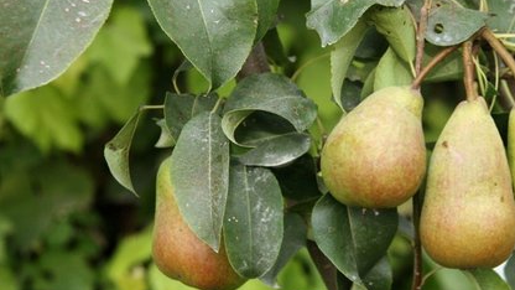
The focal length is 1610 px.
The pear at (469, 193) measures 0.046 metres across.
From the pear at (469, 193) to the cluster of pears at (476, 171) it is 0.013 metres.
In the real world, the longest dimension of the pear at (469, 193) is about 0.089 metres.
